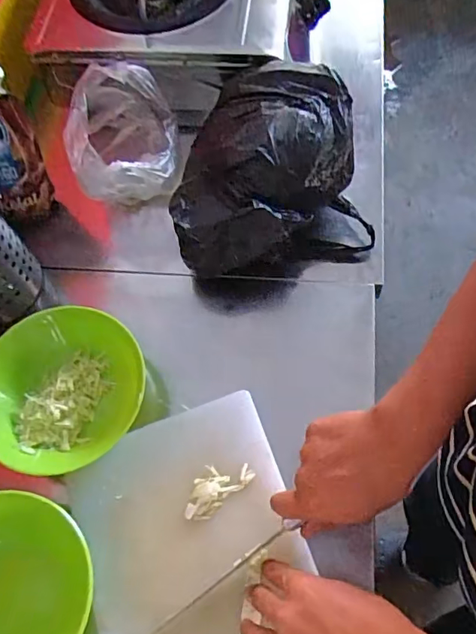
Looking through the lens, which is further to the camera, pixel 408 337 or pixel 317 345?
pixel 408 337

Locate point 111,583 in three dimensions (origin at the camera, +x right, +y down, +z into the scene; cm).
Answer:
(-11.9, 25.1, 46.8)

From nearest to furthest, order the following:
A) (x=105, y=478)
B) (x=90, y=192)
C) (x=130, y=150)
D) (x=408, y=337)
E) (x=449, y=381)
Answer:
(x=449, y=381)
(x=105, y=478)
(x=90, y=192)
(x=130, y=150)
(x=408, y=337)

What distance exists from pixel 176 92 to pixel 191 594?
0.59 m

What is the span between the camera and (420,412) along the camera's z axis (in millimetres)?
391

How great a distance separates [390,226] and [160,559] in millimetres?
1274

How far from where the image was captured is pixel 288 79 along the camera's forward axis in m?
0.59

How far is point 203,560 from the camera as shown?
47.2cm

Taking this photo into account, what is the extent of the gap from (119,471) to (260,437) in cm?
14.8

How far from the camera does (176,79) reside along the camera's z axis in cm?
65.9

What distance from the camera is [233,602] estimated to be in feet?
1.48

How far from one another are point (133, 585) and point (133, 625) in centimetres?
3.3

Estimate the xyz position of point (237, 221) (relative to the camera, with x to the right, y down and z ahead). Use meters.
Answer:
(0.000, -0.097, 0.528)

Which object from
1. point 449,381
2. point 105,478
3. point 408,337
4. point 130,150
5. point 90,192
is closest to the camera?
point 449,381

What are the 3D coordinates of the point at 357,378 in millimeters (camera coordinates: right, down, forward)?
(150, 77, 622)

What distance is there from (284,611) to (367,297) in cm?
35.6

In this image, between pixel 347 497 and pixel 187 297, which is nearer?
pixel 347 497

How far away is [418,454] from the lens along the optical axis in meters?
0.39

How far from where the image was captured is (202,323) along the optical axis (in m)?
0.61

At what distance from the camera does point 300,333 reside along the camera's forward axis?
614 mm

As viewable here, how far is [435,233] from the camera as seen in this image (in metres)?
1.51

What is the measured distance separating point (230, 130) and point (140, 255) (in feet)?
0.71
